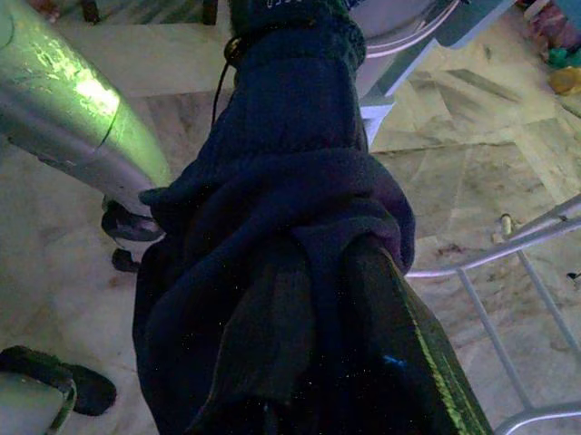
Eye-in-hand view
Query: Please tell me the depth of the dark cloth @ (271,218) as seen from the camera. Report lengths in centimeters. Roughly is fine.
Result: ~8cm
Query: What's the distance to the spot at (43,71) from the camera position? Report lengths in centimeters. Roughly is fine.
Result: ~28cm
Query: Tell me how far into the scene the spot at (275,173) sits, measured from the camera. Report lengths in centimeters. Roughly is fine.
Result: ~9cm
